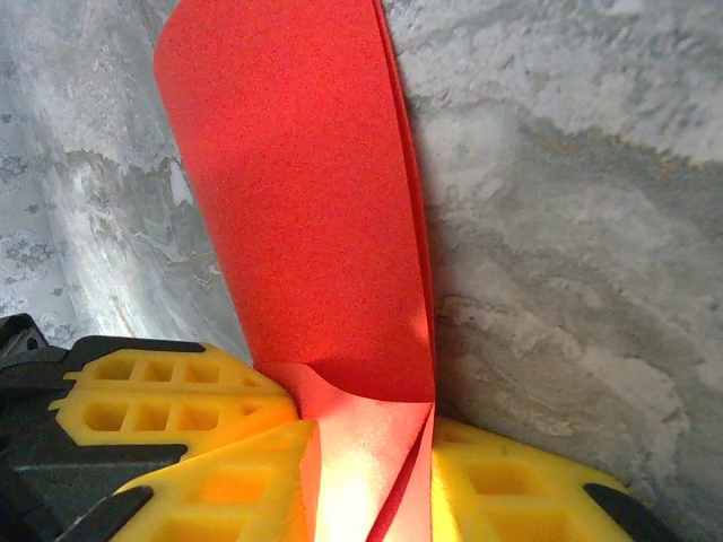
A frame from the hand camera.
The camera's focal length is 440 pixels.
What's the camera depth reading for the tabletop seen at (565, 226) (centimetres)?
6.2 centimetres.

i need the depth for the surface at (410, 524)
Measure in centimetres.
10.5 centimetres.

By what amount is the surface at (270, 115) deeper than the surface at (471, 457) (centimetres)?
3.4 centimetres.

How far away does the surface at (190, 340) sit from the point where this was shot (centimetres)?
21.6 centimetres.

